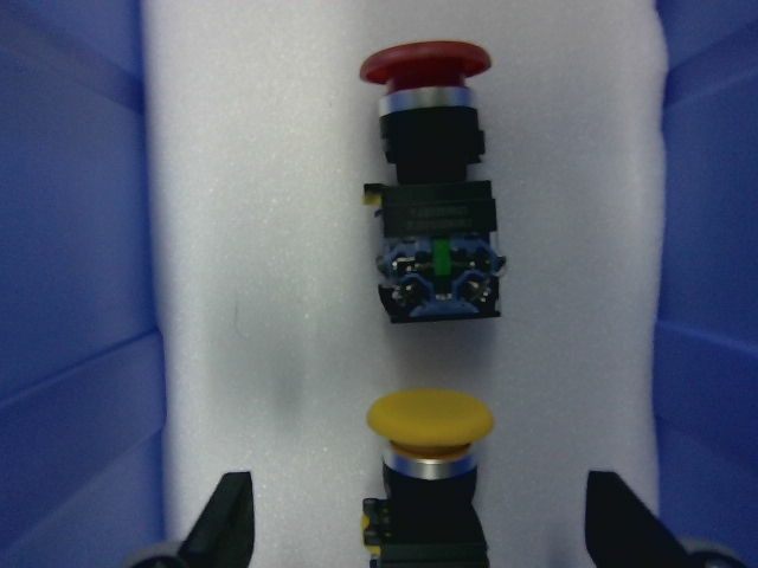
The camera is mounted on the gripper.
The lateral correction needed for the white foam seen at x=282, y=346 is to the left.
To line the gripper up with the yellow button seen at x=419, y=417, it should move 0.0 inches to the left and 0.6 inches up.
Moving straight along its axis, the tool tip reaches the level of the yellow button seen at x=419, y=417 after 0.5 inches.
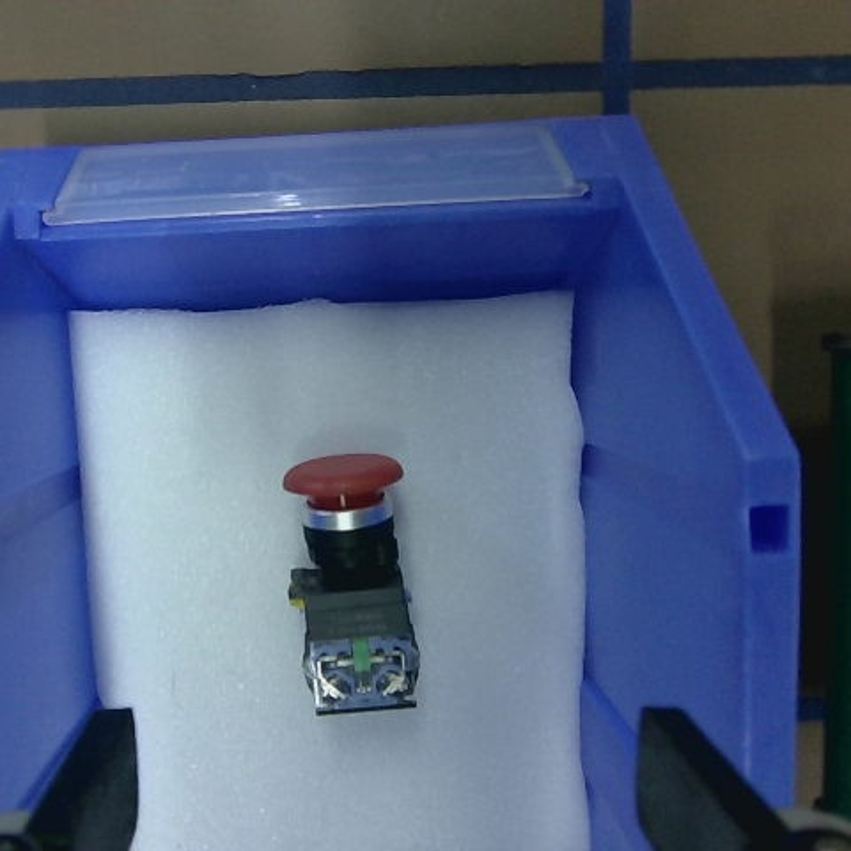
The lateral correction needed for the red button is to the left.
To line the gripper up with the white foam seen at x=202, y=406, it should move 2.3 inches to the left and 2.0 inches up.
Moving straight along its axis, the tool tip reaches the level of the white foam after 5.0 inches.
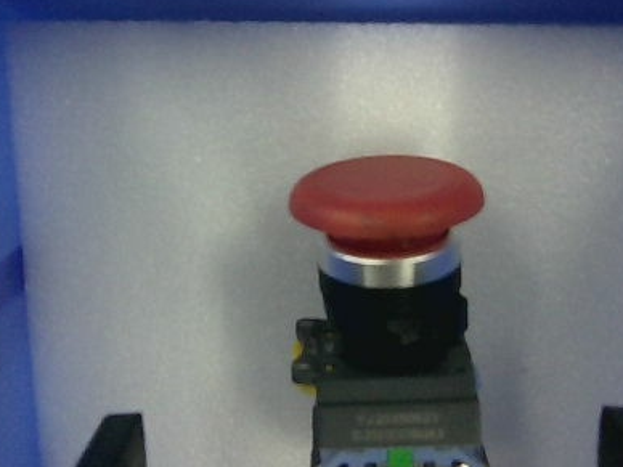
The lateral correction needed for the white foam is to the right.
To line the gripper up with the red button, it should move 0.1 inches to the right and 1.9 inches up.
Moving straight along its axis, the tool tip reaches the level of the white foam after 0.9 inches.
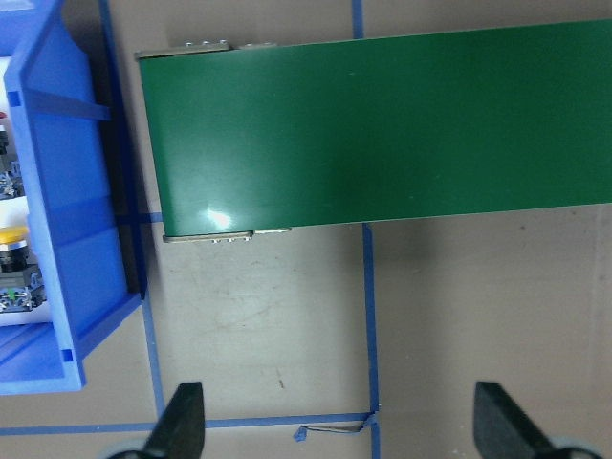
The lateral correction needed for the yellow button is to the left.
Moving straight along its axis, the tool tip reaches the level of the yellow button after 9.7 inches.
